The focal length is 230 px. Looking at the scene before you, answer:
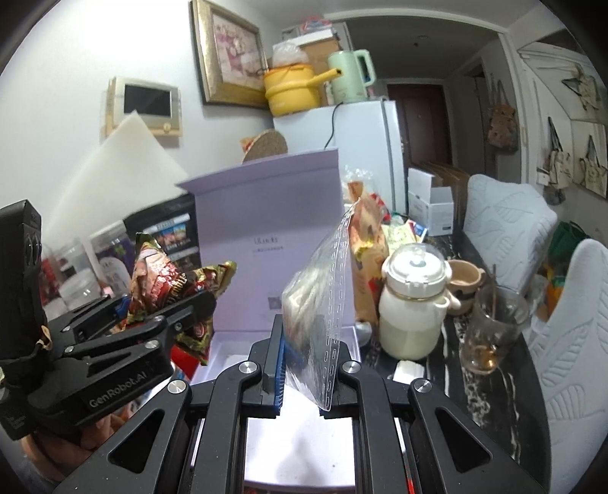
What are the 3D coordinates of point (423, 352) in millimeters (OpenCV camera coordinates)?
(176, 133, 281)

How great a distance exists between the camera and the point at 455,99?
219.2 cm

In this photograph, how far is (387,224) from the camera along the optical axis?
666 mm

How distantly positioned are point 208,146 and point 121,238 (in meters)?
0.526

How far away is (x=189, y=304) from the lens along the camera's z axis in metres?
0.140

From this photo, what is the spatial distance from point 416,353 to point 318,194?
262mm

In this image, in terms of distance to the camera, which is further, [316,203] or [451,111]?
[451,111]

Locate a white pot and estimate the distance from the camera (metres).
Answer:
(414, 304), 0.253 metres

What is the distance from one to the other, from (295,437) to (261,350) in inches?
9.00

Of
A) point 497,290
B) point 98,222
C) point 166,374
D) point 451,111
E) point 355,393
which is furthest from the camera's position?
point 451,111

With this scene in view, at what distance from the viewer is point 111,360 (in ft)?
0.242

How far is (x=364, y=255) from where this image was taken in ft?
0.980

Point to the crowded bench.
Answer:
(490,403)

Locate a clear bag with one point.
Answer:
(323,300)

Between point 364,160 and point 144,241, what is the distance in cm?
85.9

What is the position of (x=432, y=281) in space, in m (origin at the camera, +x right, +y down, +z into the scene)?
(0.154, 0.026, 0.240)

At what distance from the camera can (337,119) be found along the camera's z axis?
2.593 ft

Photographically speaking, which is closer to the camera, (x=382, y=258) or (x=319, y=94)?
(x=382, y=258)

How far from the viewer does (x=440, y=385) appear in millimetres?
247

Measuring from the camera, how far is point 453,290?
1.075 ft
